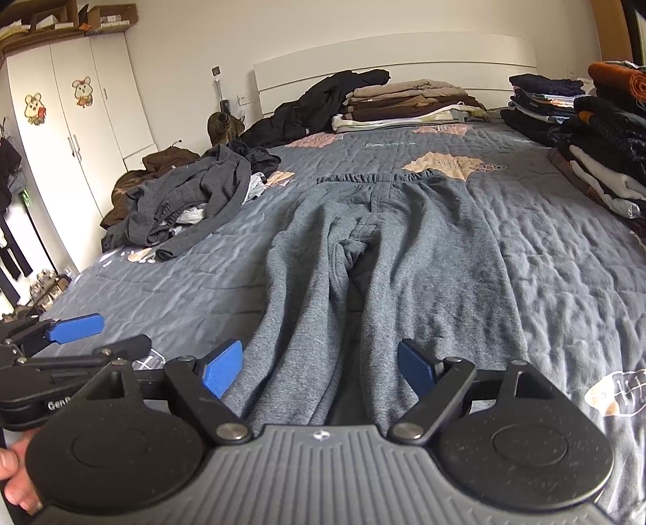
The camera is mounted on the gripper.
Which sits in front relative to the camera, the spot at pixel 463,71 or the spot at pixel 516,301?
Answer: the spot at pixel 516,301
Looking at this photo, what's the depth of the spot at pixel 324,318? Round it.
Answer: 29 centimetres
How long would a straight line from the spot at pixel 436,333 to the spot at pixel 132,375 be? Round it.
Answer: 26 centimetres
